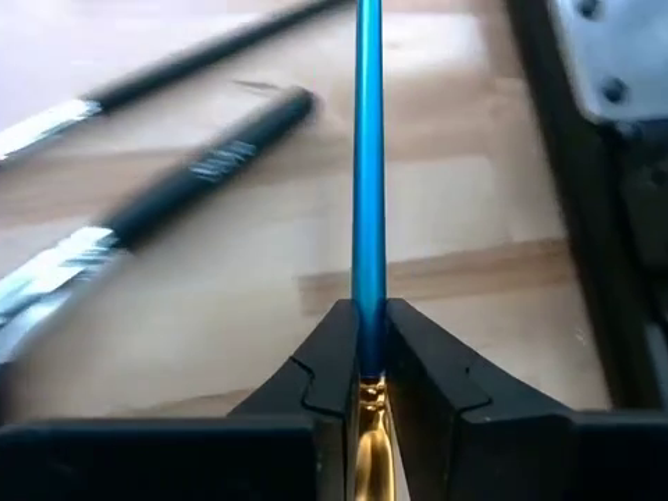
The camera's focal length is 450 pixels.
(1) depth check: pixel (130,117) vs the blue brush at pixel (368,153), which is farther
Solution: Pixel (130,117), it's more distant.
(2) Does pixel (28,162) appear deeper in the image than pixel (603,329)?
Solution: no
(3) Which one is less deep in the scene, pixel (89,155) or pixel (487,61)?
Solution: Pixel (89,155) sits closer.
(4) In this picture, how far from the camera is pixel (230,277)?
Solution: I'd estimate 137 millimetres.
(5) From where this photo was taken, how far away is pixel (597,240)?
Solution: Somewhere near 150 millimetres.
(6) Please compute the straight-line distance between the blue brush at pixel (368,153) and pixel (597,240).
Solution: ~89 millimetres
(7) How distant is pixel (28,162) from pixel (130,117)?
Solution: 31 millimetres
